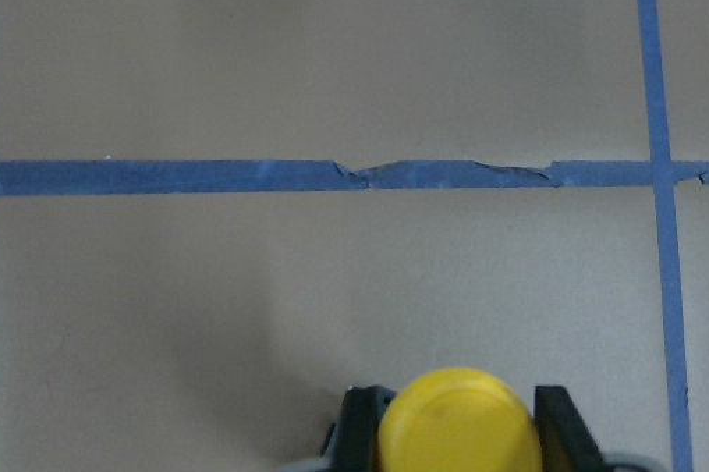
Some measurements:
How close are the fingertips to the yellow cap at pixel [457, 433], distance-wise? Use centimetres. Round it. ~2 centimetres
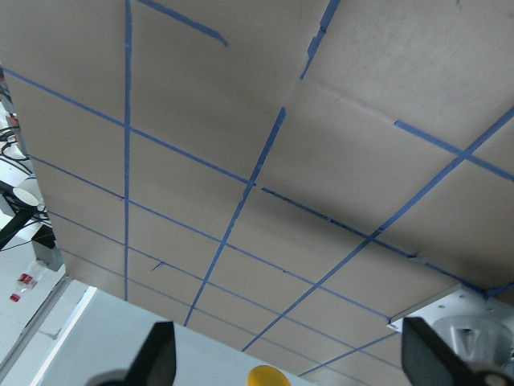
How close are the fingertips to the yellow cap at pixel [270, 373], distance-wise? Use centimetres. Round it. ~14 centimetres
